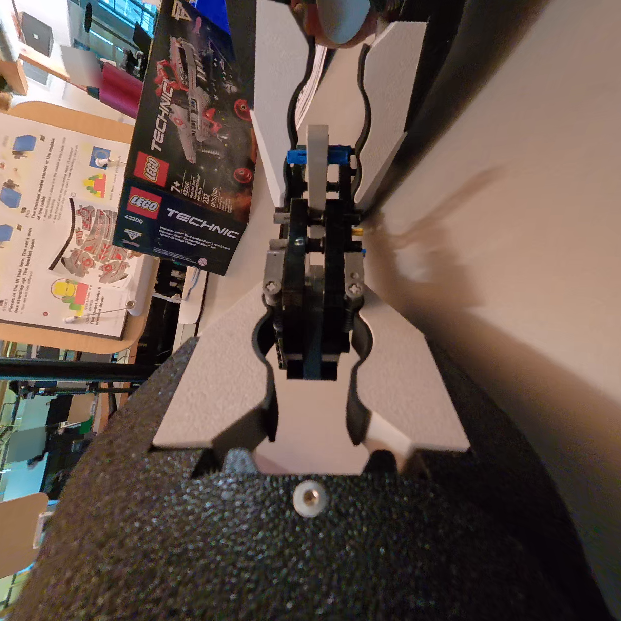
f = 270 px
distance from point 162,56 to point 167,218? Report lengths in cm. About 18.6 centimetres.
Along the viewing direction, how far away is point 167,218? Report lengths in cm. Depth: 33.0 centimetres.
I'd like to know which is nearer the camera: point 485,574 or point 519,384. Point 485,574 is closer.
how far is point 519,384 from point 615,138 in real life
Report lengths in cm. Around 9.3 centimetres, point to point.
which of point 615,138 and point 162,56 does the camera see from farther away Probably point 162,56.
Please report the distance between the lens and point 255,180. Report lengths in cm. I'd estimate 37.4 centimetres.
